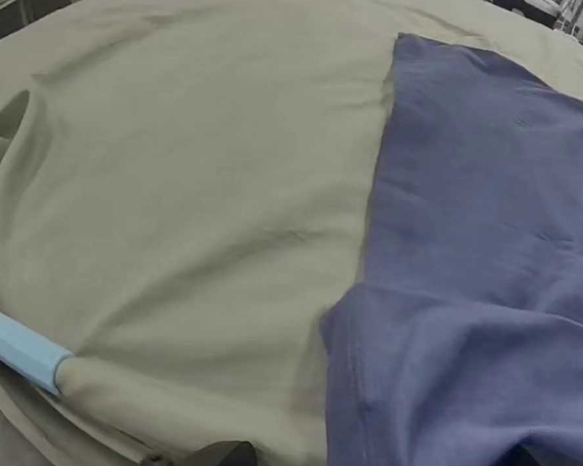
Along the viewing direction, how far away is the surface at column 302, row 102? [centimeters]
Depth: 23.1 centimeters.
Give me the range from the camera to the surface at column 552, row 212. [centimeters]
Depth: 18.3 centimeters.
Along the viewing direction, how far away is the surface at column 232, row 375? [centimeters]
I'd say 11.6 centimeters.
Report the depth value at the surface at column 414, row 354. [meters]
Roughly 0.111 meters.
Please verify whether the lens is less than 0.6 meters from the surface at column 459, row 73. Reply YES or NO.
YES.
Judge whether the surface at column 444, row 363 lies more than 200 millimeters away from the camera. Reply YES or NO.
NO.
